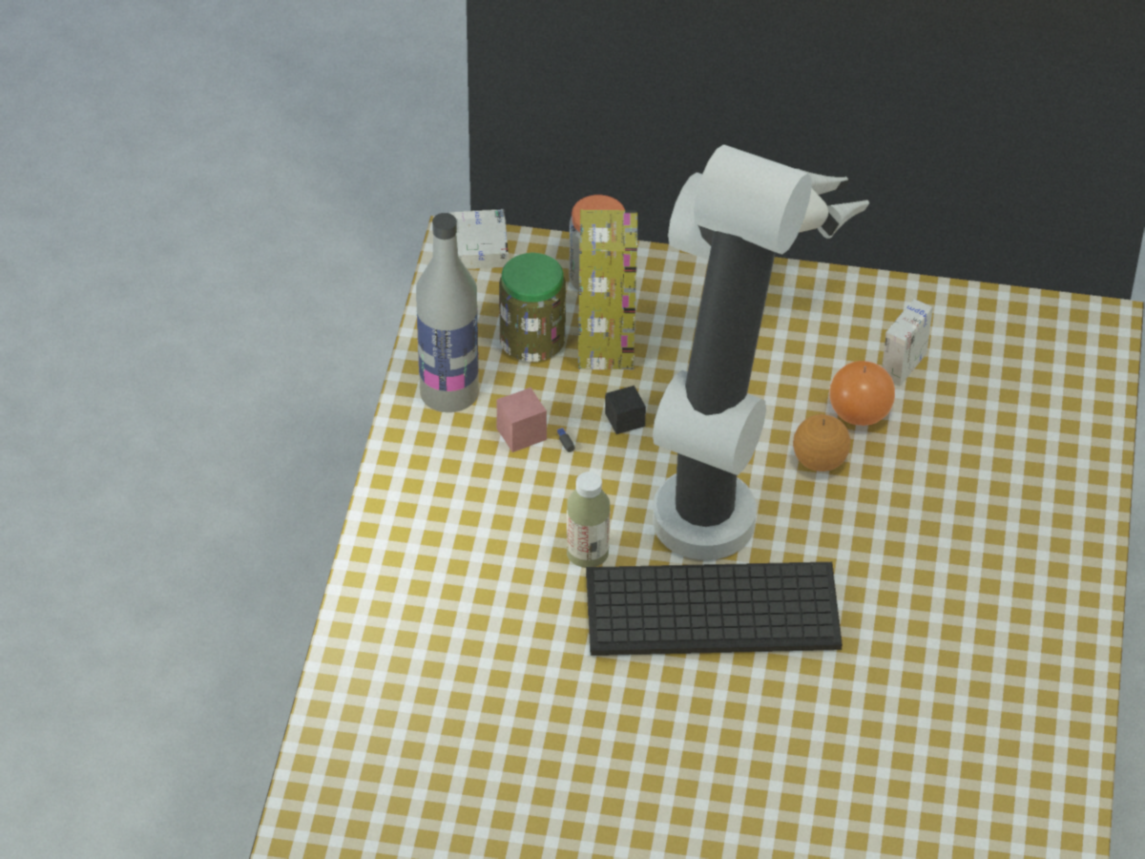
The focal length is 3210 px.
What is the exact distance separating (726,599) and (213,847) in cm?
95.7

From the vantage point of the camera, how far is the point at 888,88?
175.87 inches

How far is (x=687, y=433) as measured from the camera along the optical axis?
12.460ft

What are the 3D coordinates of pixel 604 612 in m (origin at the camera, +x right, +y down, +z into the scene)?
(0.038, 0.219, 3.851)

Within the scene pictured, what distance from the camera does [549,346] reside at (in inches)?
162.81

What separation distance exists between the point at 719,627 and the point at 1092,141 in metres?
1.056

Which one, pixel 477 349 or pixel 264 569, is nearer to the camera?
pixel 477 349

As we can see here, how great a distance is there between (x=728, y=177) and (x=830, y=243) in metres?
1.083

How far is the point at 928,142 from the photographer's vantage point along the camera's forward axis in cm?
452.8

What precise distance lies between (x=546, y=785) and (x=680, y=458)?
440 millimetres

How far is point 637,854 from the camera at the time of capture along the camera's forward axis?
3.634m

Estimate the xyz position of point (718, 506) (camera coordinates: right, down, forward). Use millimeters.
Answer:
(178, 93, 3896)

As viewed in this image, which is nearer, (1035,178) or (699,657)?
(699,657)

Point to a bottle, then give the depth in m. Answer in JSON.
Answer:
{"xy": [588, 522], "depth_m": 3.857}

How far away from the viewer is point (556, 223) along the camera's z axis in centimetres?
476.4

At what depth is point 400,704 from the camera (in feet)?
12.386

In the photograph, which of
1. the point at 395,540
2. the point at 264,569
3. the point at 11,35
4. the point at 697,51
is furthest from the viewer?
the point at 11,35

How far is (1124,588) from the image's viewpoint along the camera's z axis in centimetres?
390.5
